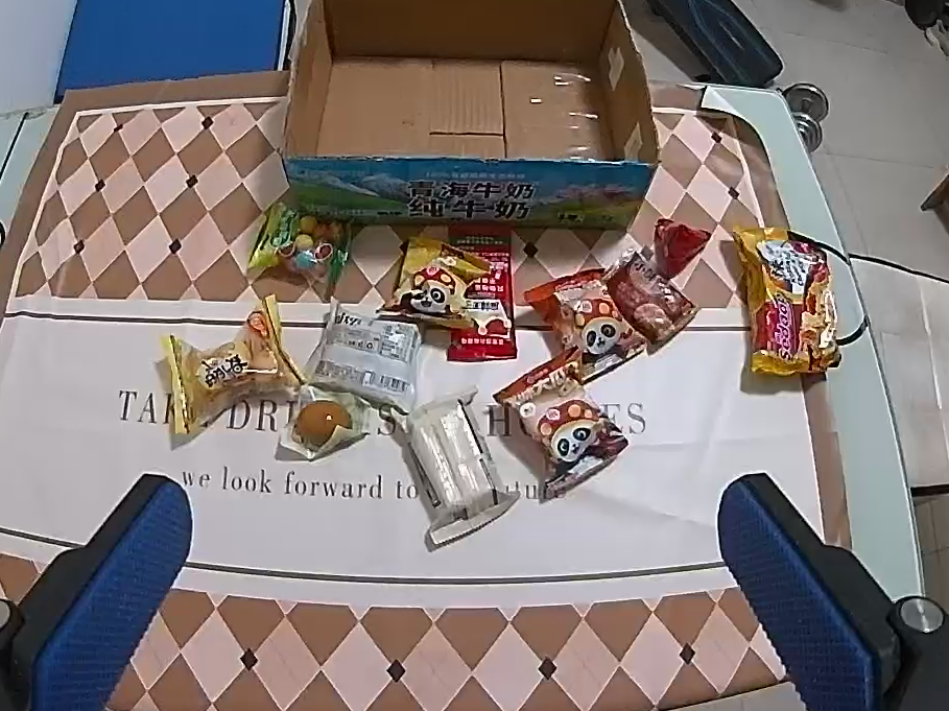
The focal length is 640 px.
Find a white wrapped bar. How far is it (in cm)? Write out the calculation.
Position in the image: (455, 469)
Edge pixels: (419, 405), (476, 529)
Size in pixels = sqrt((476 - 419)^2 + (529 - 405)^2) = 136 px
Physical size: about 11.0 cm
Depth = focal length * physical size / size in pixels = 640 * 11.0 / 136 = 51.8 cm
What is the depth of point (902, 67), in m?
1.932
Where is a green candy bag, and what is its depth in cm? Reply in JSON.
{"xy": [299, 250], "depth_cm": 58.0}
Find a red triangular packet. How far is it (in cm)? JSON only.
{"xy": [682, 241], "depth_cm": 59.8}
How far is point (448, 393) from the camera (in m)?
0.545
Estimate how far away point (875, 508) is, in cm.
49.5
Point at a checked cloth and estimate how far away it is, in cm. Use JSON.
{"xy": [346, 636], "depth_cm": 44.4}
